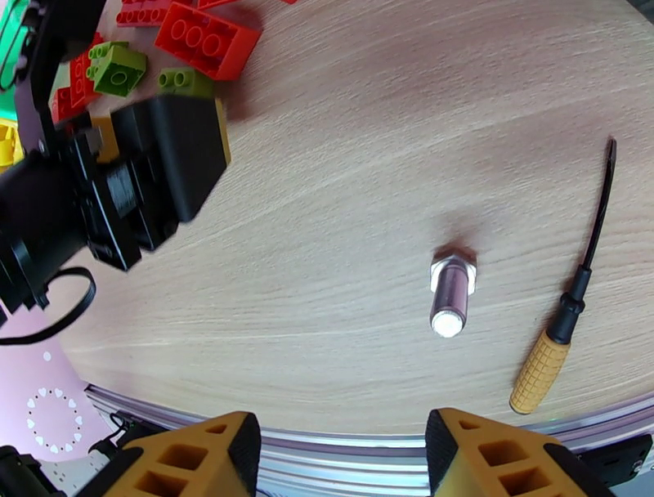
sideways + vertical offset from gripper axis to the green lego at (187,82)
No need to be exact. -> Needs 87 millimeters left and 99 millimeters up to point at the green lego at (187,82).
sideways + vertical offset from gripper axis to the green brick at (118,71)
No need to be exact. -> Needs 153 millimeters left and 120 millimeters up to point at the green brick at (118,71).
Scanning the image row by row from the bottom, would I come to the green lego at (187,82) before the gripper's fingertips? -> No.
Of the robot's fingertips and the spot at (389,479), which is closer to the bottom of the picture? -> The spot at (389,479) is closer to the bottom edge than the robot's fingertips.
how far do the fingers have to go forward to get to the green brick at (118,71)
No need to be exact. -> Approx. 152 millimeters.
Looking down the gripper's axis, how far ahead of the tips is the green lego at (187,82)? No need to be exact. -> The green lego at (187,82): 130 millimeters.
